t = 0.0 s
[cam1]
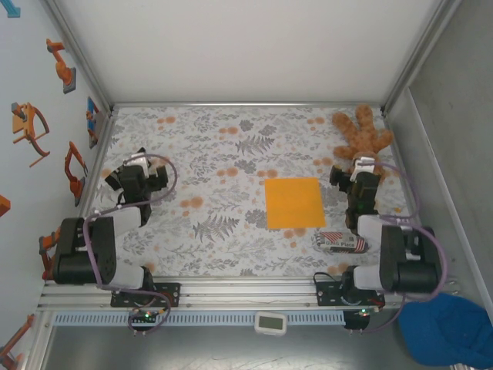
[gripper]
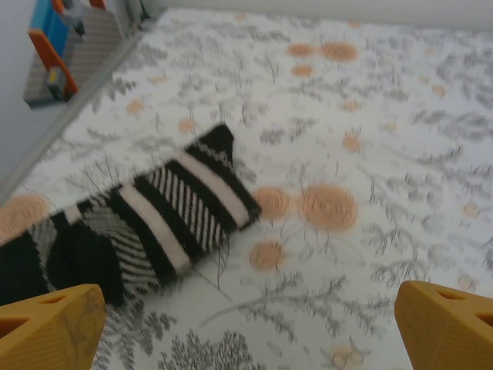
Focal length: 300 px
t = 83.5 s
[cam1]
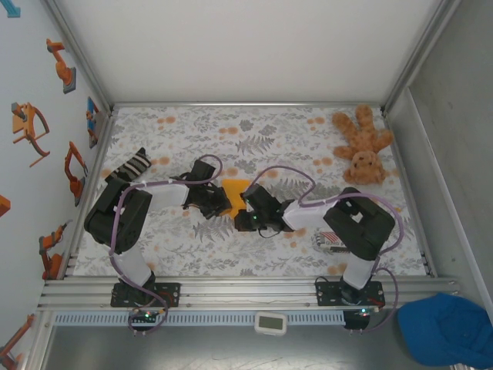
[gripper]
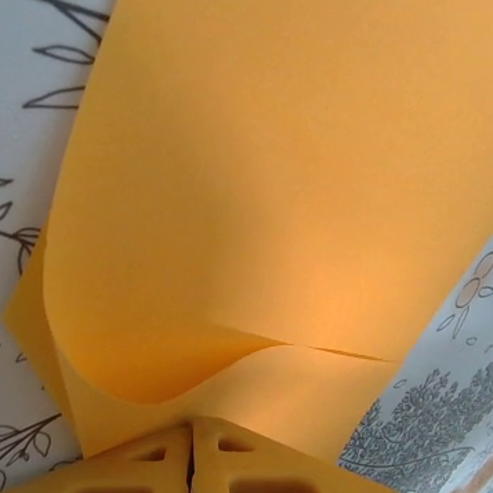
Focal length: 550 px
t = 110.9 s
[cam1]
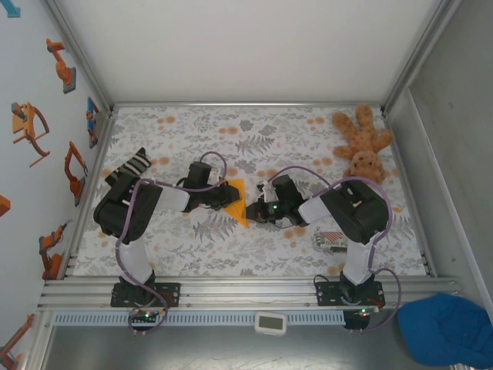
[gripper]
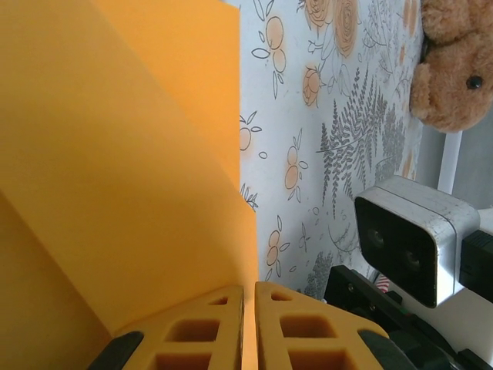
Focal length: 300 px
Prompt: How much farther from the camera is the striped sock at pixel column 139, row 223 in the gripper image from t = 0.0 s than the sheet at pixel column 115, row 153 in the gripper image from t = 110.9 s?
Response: 135 mm

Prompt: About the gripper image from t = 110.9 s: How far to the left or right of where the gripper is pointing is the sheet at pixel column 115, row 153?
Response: 26 mm left

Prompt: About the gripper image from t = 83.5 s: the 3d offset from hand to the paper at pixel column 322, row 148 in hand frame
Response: 18 mm right; 51 mm up; 4 mm forward

